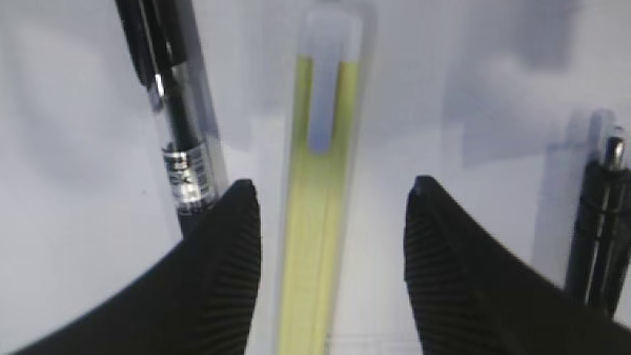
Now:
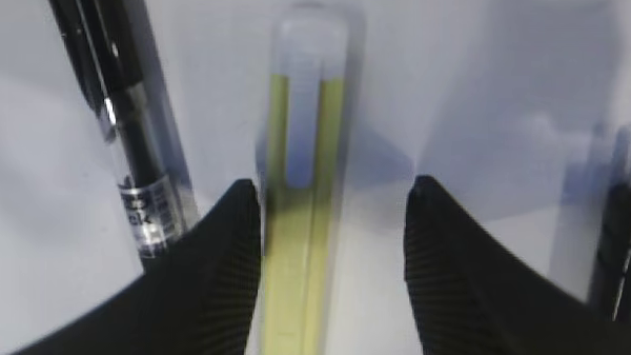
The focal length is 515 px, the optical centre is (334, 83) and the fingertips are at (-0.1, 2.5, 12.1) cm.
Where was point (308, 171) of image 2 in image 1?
[327, 140]
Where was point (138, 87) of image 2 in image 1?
[182, 66]
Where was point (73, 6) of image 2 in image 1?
out of view
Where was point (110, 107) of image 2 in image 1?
[160, 82]
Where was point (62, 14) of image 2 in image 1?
[123, 2]
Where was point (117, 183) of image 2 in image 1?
[161, 147]
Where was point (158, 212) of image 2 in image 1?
[196, 174]
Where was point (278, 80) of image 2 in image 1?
[303, 62]
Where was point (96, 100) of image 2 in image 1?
[148, 76]
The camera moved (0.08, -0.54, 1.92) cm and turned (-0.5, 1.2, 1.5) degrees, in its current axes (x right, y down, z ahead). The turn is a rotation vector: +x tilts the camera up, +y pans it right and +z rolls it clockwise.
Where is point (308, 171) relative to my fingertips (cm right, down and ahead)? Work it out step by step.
Same point in image 1: (327, 140)
Lens distortion: small
Without the rotation = (327, 140) rotated by (0.5, -1.2, -1.5) degrees = (318, 136)
Parallax in y = 136 - 171 = -35 px
Pixels from centre = 136 - 83 = 53 px
Depth = (focal length × move down - pixels from centre × move ahead) / parallax = (515 × (-0.54) - 53 × 1.92) / (-35) = (-278.1 - 101.76) / (-35) = -379.86 / (-35) = 10.9 cm
Right of the camera = (x - centre x) × depth / focal length = (308 - 334) × 10.9 / 515 = -0.6 cm
Down from the camera = (y - centre y) × depth / focal length = (171 - 83) × 10.9 / 515 = 1.9 cm
Offset = (right, down, depth) - fingertips = (-0.6, 1.9, 10.9) - (-0.1, 2.5, 12.1) = (-0.5, -0.6, -1.2) cm
Would the fingertips close on that exact spot? maybe
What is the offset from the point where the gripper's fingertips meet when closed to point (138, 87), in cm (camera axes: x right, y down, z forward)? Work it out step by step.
Same point in image 1: (182, 66)
Lens distortion: small
Without the rotation = (182, 66) rotated by (0.5, -1.2, -1.5) degrees = (170, 66)
Parallax in x = 170 - 138 = 32 px
Pixels from centre = 170 - 334 = -164 px
Depth = (focal length × move right - pixels from centre × move ahead) / parallax = (515 × 0.08 - (-164) × 1.92) / 32 = (41.2 - (-314.88)) / 32 = 356.08 / 32 = 11.1 cm
Right of the camera = (x - centre x) × depth / focal length = (138 - 334) × 11.1 / 515 = -4.2 cm
Down from the camera = (y - centre y) × depth / focal length = (87 - 83) × 11.1 / 515 = 0.1 cm
Offset = (right, down, depth) - fingertips = (-4.2, 0.1, 11.1) - (-0.1, 2.5, 12.1) = (-4.1, -2.4, -1.0) cm
Would the fingertips close on that exact spot? no
